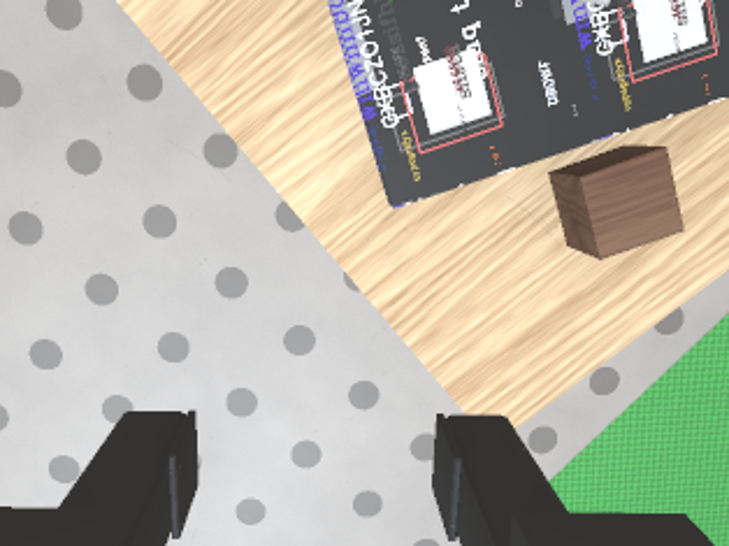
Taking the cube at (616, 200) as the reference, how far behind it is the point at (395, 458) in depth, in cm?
~5.4 centimeters
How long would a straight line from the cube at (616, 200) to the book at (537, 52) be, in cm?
~6.8 centimeters
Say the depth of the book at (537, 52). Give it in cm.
~26.8 centimeters
